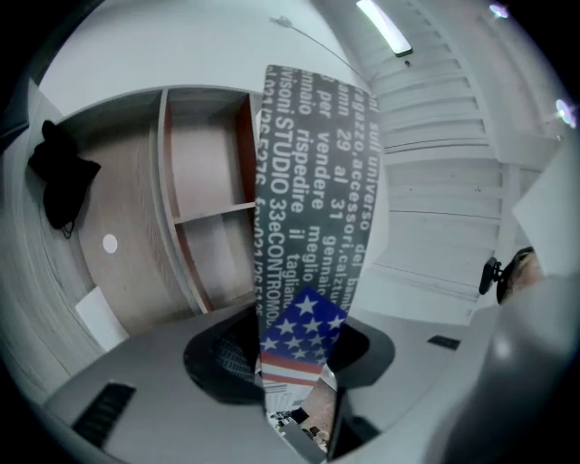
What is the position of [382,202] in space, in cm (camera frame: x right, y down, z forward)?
(97.7, -32.0, 126.4)

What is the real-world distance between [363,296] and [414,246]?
116.6 centimetres

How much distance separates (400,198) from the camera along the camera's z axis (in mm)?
1287

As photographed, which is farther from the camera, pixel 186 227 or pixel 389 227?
pixel 389 227

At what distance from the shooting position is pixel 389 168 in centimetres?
129.2

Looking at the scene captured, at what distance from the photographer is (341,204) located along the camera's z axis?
0.058m

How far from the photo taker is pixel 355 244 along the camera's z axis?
6.4 centimetres

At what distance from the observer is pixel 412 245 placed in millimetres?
1274

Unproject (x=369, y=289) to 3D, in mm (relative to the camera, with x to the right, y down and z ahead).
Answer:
(1231, 881, 1867)

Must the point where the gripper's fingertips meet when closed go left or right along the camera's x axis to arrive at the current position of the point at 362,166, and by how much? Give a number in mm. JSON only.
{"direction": "right", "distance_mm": 25}

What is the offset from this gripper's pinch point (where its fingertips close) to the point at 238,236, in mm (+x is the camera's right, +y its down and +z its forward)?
(-178, -43, 330)

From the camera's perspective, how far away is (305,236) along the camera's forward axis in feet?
0.192

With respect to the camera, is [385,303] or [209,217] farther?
[385,303]

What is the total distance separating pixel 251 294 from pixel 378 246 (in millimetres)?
1365

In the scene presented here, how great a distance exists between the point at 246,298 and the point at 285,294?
45.2cm

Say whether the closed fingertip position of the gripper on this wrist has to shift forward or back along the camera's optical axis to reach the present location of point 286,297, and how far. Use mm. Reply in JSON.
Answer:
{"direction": "back", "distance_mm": 46}

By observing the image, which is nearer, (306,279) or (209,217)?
(306,279)

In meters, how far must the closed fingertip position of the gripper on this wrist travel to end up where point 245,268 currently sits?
0.401

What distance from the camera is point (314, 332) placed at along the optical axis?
2.76 inches

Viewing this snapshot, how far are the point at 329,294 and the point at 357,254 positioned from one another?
0.084 feet

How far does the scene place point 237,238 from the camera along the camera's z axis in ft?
1.442

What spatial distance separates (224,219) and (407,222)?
1777 millimetres

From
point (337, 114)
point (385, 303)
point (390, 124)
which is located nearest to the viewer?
point (337, 114)

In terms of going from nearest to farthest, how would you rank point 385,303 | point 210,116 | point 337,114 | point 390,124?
point 337,114 → point 210,116 → point 390,124 → point 385,303

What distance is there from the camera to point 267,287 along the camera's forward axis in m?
0.062

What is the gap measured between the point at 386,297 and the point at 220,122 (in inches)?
96.93

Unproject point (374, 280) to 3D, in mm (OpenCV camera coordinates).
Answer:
(1244, 700, 1767)
